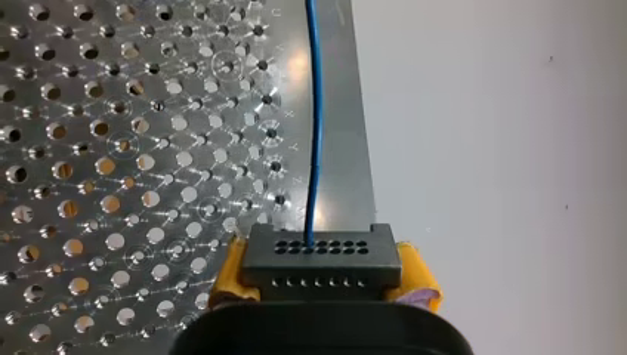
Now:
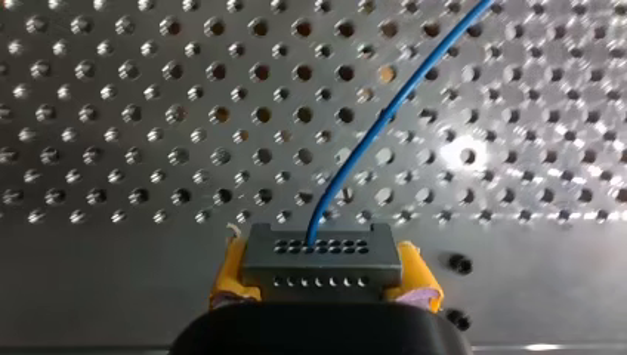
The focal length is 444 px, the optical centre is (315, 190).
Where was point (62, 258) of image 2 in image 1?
out of view
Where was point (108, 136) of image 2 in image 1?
out of view
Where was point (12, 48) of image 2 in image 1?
out of view
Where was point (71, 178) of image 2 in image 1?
out of view
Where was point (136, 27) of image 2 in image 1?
out of view
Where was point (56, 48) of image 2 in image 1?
out of view
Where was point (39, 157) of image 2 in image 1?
out of view
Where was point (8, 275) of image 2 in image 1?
out of view
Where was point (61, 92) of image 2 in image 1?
out of view
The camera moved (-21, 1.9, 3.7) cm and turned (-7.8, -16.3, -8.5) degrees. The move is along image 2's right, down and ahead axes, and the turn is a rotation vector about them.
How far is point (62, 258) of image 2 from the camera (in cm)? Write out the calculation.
In image 1: out of view, so can't triangulate
Depth ≈ 21.9 cm
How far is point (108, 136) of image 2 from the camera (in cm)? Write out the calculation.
In image 1: out of view, so can't triangulate
Depth ≈ 21.1 cm
